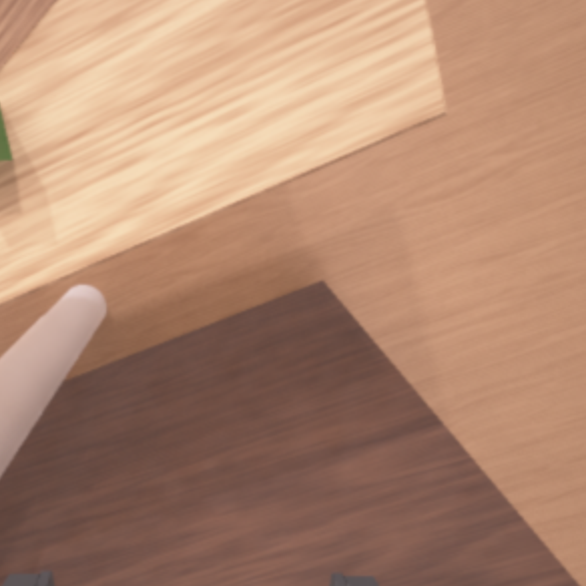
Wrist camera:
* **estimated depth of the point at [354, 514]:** 42.5 cm
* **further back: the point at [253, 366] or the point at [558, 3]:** the point at [558, 3]
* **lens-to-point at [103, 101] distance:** 24.7 cm
